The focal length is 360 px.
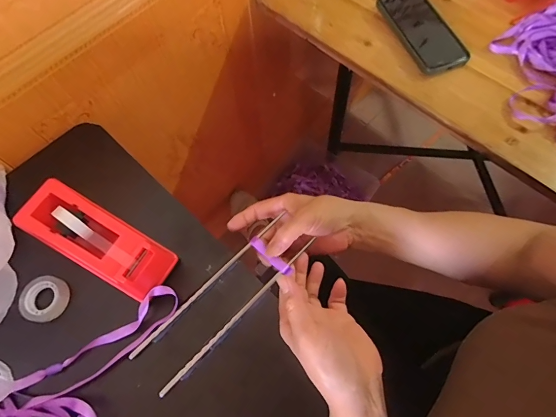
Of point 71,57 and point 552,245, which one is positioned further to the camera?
point 71,57

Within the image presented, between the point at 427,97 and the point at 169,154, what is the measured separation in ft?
1.570

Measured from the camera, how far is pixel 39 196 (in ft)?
1.225

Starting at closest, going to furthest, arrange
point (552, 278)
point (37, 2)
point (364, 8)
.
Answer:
point (552, 278) → point (37, 2) → point (364, 8)

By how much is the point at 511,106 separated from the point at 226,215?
72.5cm

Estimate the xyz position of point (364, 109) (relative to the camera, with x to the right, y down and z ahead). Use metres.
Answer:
(0.329, -0.378, 1.374)

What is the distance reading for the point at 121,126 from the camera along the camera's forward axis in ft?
1.878

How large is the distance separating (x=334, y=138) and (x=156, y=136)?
62.2 centimetres

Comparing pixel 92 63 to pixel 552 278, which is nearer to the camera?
pixel 552 278

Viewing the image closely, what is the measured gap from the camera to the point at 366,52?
0.551 metres

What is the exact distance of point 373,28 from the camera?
571mm

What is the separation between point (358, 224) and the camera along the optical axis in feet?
1.337

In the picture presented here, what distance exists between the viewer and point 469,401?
30.0 centimetres

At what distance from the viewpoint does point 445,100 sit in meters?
0.512

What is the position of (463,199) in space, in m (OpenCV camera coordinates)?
(0.678, -0.033, 1.320)

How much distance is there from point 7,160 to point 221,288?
0.337 m

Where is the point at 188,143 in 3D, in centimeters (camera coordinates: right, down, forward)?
(-19.0, -13.7, 76.5)

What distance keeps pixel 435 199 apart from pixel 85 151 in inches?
47.52

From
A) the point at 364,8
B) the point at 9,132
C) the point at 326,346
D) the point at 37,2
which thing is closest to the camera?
the point at 326,346

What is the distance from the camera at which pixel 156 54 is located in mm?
555

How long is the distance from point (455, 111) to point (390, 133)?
943 mm

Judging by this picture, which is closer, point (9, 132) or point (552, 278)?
point (552, 278)

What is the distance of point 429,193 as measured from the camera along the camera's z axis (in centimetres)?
134.6
